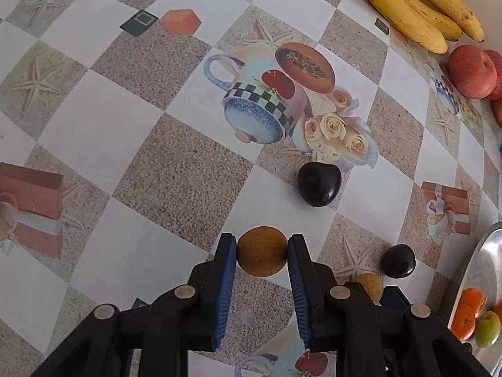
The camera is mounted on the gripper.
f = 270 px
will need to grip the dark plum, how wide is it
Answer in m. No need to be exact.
0.03 meters
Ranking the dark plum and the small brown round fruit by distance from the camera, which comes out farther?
The dark plum
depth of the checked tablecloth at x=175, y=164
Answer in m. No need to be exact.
0.15 meters
